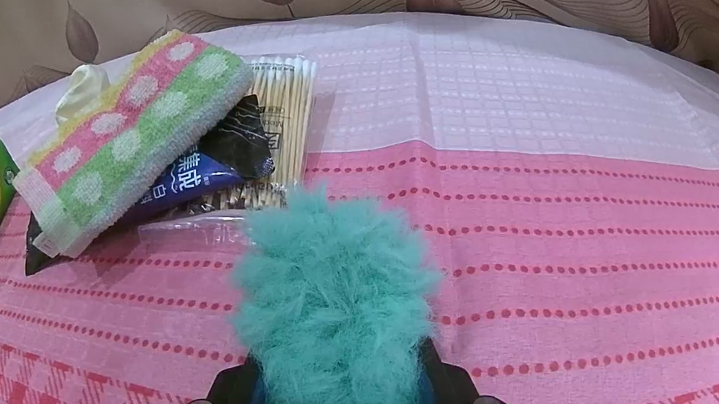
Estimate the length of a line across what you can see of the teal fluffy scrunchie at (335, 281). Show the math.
Physical span ≈ 4.5 cm
Opposite edges: (248, 347), (417, 359)
Span in pixels = √((417 - 248)² + (359 - 347)²) = 169 px
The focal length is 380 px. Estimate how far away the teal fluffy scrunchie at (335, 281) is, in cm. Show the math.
Distance from the camera = focal length · physical span / span in pixels = 380 · 4.5 / 169 = 10.1 cm
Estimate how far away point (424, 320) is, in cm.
10.6
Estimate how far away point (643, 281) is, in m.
0.12
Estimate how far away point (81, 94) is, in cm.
18.3
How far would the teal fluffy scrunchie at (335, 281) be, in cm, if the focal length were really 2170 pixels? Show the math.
Distance from the camera = focal length · physical span / span in pixels = 2170 · 4.5 / 169 = 57.8 cm
